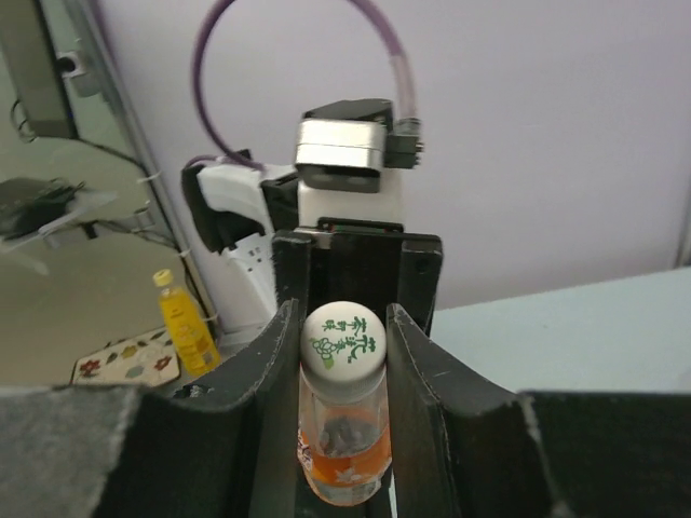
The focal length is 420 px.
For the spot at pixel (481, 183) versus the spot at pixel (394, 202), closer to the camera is the spot at pixel (394, 202).
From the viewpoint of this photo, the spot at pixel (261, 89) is 71.0 cm away.
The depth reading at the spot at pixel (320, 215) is 23.2 cm.
